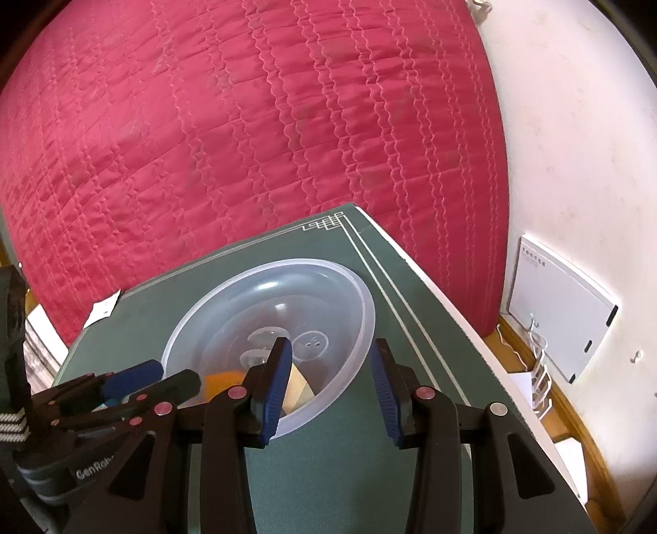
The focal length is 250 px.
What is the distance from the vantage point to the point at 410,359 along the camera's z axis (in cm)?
19.4

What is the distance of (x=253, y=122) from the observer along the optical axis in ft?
1.37

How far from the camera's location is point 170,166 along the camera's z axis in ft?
1.39

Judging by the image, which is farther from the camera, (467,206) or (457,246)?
(457,246)

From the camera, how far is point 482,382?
15.4cm

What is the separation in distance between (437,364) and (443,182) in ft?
1.65

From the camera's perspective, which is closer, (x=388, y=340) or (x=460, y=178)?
(x=388, y=340)

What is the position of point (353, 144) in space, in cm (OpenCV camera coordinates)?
(5.0, -27.9, 47.6)

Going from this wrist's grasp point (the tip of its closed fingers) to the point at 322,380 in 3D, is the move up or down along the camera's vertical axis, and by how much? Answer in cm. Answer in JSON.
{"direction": "down", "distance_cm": 4.7}

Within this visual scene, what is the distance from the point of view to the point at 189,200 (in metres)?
0.47

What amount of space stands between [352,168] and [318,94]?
0.587ft

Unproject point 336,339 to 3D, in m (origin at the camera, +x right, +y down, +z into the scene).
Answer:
(0.006, 0.057, 0.229)

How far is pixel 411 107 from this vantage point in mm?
442

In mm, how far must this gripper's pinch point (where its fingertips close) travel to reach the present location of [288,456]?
100

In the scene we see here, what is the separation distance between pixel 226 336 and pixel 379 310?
0.18m

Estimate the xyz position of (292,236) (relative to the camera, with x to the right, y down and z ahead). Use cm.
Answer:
(-7.0, -7.7, 46.3)

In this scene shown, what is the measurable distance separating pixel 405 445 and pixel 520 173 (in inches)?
30.10

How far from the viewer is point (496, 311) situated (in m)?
0.82

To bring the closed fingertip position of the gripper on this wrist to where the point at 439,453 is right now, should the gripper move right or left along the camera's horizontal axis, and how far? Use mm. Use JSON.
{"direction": "right", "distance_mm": 28}

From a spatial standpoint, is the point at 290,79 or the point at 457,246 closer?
the point at 290,79

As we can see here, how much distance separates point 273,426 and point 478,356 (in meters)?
0.17

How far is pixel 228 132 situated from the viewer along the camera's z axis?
1.371ft

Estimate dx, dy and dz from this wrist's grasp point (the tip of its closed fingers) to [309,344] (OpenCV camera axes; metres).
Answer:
(-0.020, 0.026, 0.105)

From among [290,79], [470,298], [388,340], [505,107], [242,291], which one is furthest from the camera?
[470,298]

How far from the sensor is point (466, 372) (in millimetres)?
167

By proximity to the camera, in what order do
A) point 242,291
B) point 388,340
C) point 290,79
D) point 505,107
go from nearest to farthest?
point 388,340, point 242,291, point 290,79, point 505,107

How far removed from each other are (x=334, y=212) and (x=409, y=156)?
0.22 meters
